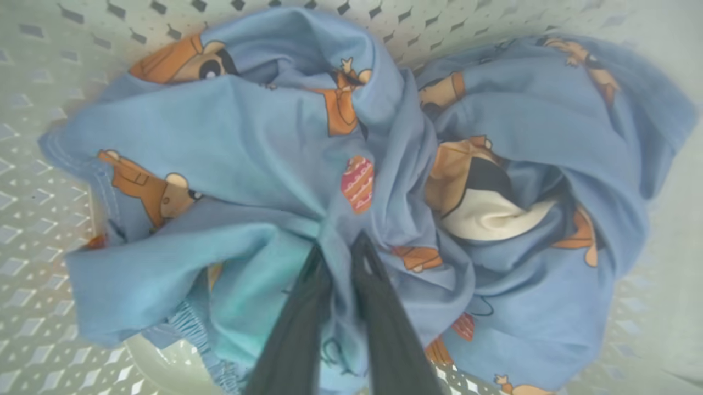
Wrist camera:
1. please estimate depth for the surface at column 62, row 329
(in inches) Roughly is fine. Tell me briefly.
Looks like 4 in.
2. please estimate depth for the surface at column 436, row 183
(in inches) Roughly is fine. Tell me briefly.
It's about 5 in away.
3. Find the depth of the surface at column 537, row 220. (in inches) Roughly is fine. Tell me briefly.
Roughly 4 in from the viewpoint.
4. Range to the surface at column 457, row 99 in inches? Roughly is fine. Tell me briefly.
The camera is 5 in from the surface at column 457, row 99.
